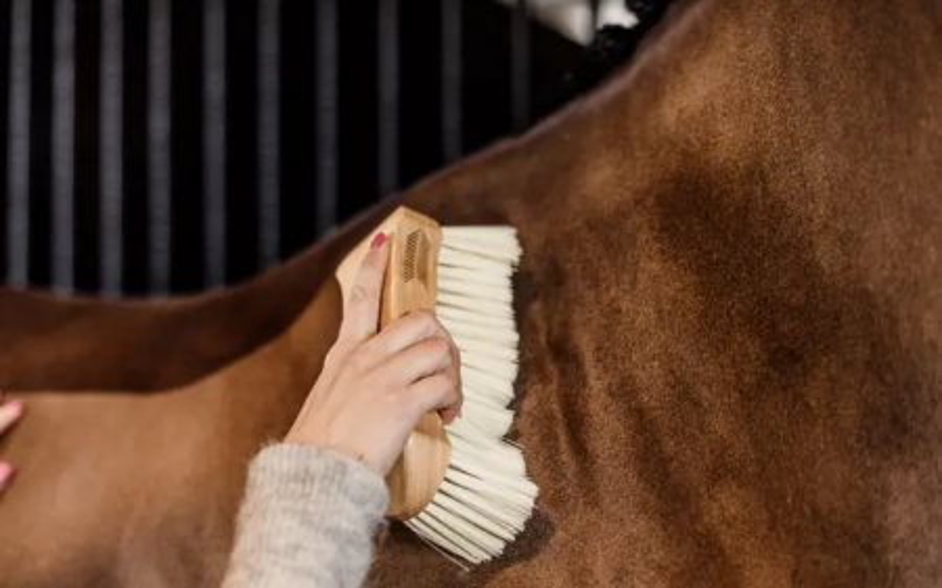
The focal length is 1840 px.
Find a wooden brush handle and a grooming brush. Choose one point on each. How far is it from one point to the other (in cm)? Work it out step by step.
Wooden brush handle: at (396, 304), depth ≈ 113.5 cm
Grooming brush: at (467, 450), depth ≈ 116.2 cm
Gap across the image ≈ 10.2 cm
Depth gap = 116.2 - 113.5 = 2.7 cm
Straight-line distance = √(gap across the image² + depth gap²) = √(10.2² + 2.7²) = 10.6 cm
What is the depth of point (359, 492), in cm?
104.7
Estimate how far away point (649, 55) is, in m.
1.265
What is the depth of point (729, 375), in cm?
116.0
